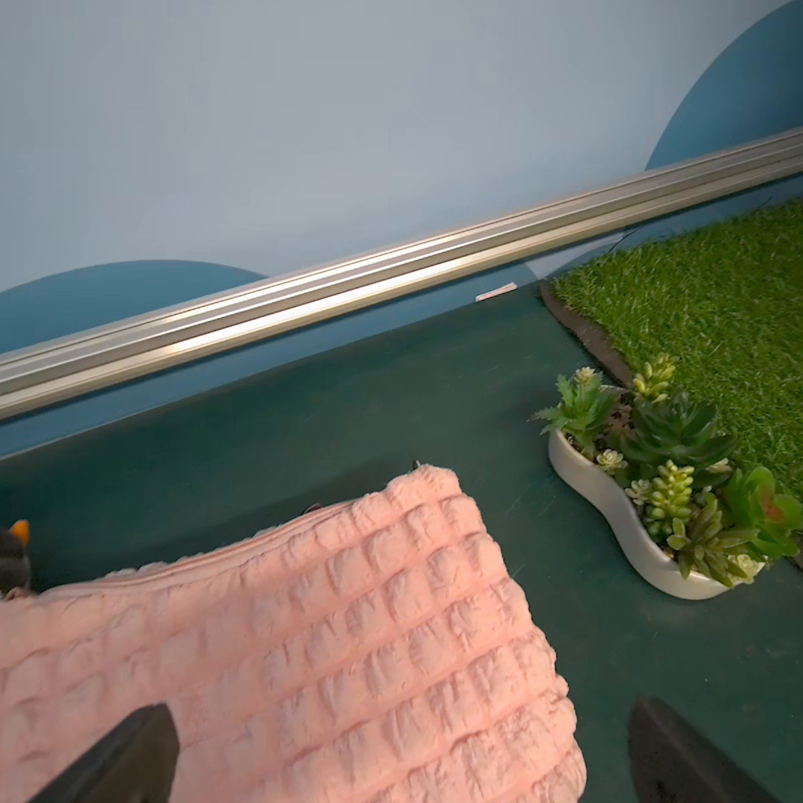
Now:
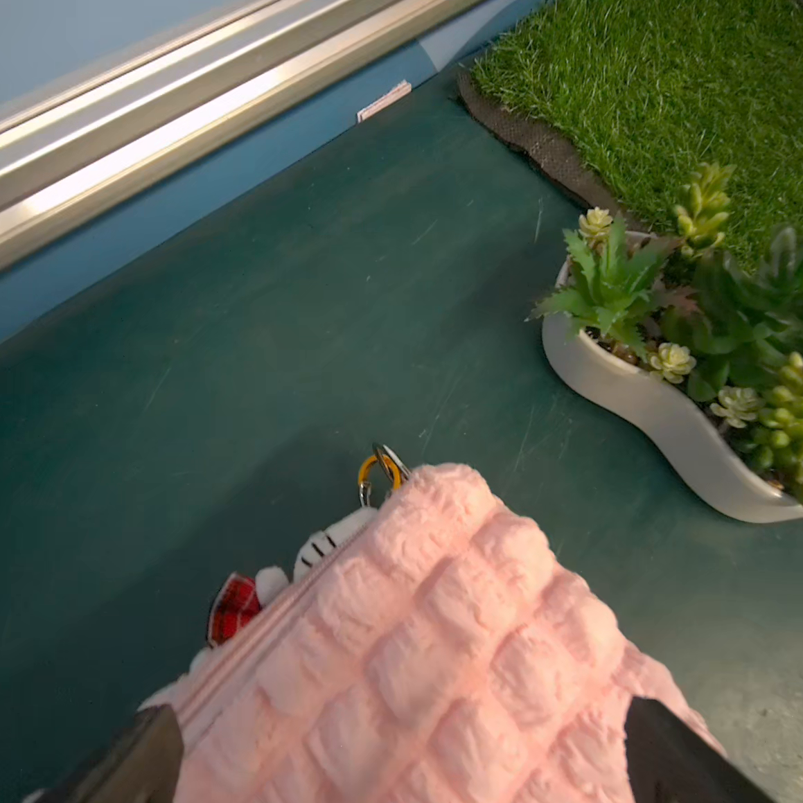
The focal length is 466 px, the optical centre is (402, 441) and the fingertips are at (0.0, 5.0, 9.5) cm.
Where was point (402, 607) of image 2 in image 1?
[392, 520]
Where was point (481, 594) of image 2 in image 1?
[432, 521]
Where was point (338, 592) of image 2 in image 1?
[363, 503]
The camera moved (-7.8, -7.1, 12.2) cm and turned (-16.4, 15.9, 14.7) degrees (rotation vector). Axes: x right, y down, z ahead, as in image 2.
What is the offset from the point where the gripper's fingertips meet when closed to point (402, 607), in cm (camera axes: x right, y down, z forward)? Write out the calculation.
In image 1: (392, 520)
Lens distortion: small
With the camera's turn undone = (392, 520) rotated by (16.4, -15.9, -14.7) degrees = (264, 404)
Shift in y = 404 − 607 = -203 px
Pixels from centre = 404 − 441 = -37 px
Depth = (focal length × move down − pixels from centre × move ahead) ÷ shift = (466 × (-7.1) − (-37) × 12.2) ÷ (-203) = (-3308.6 − (-451.4)) ÷ (-203) = -2857.2 ÷ (-203) = 14.1 cm
Right of the camera ≈ 0.0 cm
Down from the camera ≈ 4.7 cm
From the fingertips = (right, down, depth) − fingertips = (0.0, 4.7, 14.1) − (0.0, 5.0, 9.5) = (0.0, -0.3, 4.6) cm
Would the fingertips close on that exact spot? no
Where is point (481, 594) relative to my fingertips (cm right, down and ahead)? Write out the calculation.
In image 1: (432, 521)
Lens distortion: small
With the camera's turn undone = (432, 521) rotated by (16.4, -15.9, -14.7) degrees = (304, 394)
Shift in y = 394 − 594 = -200 px
Pixels from centre = 394 − 441 = -47 px
Depth = (focal length × move down − pixels from centre × move ahead) ÷ shift = (466 × (-7.1) − (-47) × 12.2) ÷ (-200) = (-3308.6 − (-573.4)) ÷ (-200) = -2735.2 ÷ (-200) = 13.7 cm
Right of the camera ≈ 2.3 cm
Down from the camera ≈ 4.2 cm
From the fingertips = (right, down, depth) − fingertips = (2.3, 4.2, 13.7) − (0.0, 5.0, 9.5) = (2.3, -0.8, 4.2) cm
Would the fingertips close on that exact spot? no
